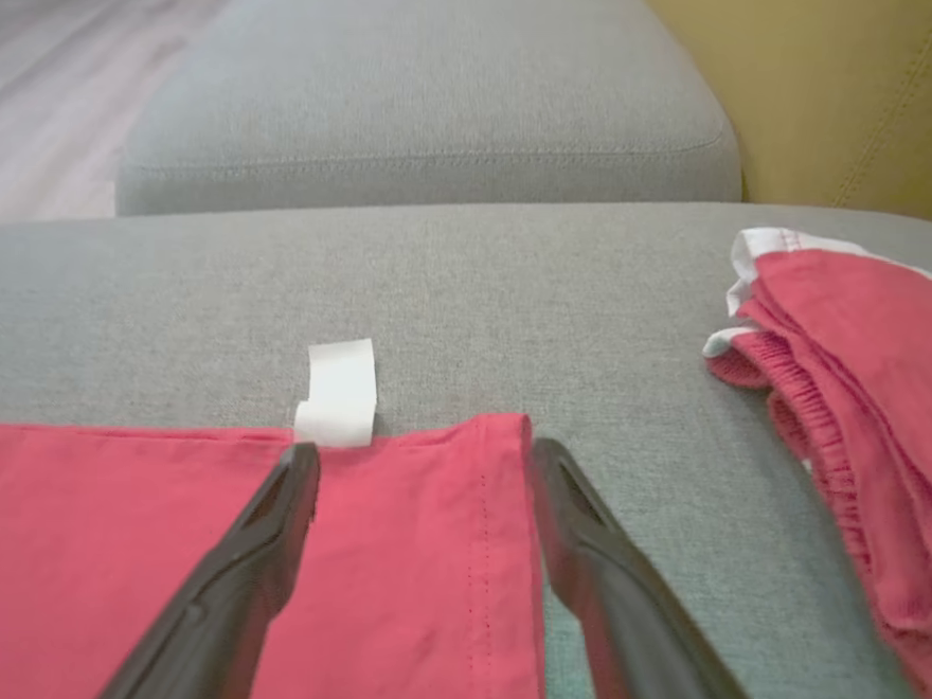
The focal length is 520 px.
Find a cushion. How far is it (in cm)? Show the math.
Location: (352, 99)
Edge pixels: (148, 104), (709, 90)
Span in pixels = sqrt((709 - 148)^2 + (104 - 90)^2) = 561 px
Actual span: about 49.8 cm
Distance = focal length * actual span / span in pixels = 520 * 49.8 / 561 = 46.2 cm
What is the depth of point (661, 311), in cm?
22.3
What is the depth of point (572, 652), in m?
0.140
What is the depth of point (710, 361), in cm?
19.8
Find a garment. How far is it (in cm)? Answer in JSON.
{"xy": [926, 371], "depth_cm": 13.7}
